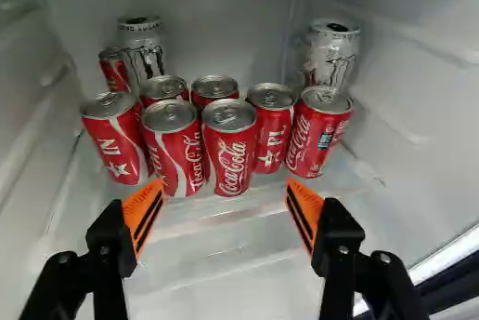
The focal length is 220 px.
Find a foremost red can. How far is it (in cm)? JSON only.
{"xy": [109, 115], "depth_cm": 21.2}
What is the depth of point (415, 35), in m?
0.210
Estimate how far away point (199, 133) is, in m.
0.220
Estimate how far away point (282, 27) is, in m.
0.394
